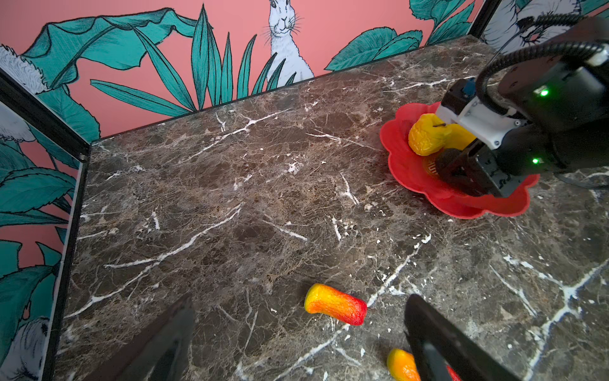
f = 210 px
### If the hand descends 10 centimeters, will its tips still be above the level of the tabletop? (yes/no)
Yes

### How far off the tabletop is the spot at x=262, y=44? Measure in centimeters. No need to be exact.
11 centimeters

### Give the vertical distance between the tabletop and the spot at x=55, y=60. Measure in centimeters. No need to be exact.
15 centimeters

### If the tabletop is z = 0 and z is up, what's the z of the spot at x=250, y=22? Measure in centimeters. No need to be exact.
15 centimeters

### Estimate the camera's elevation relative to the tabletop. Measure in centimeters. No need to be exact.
34 centimeters

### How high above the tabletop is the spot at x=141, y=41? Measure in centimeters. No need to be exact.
16 centimeters

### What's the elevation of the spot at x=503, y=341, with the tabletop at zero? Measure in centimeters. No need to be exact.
0 centimeters

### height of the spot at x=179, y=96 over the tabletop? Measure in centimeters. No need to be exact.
4 centimeters

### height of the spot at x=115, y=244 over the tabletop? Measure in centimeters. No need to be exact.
0 centimeters

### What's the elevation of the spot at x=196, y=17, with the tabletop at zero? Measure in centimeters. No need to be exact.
17 centimeters

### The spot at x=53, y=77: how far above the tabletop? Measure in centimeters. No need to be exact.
13 centimeters

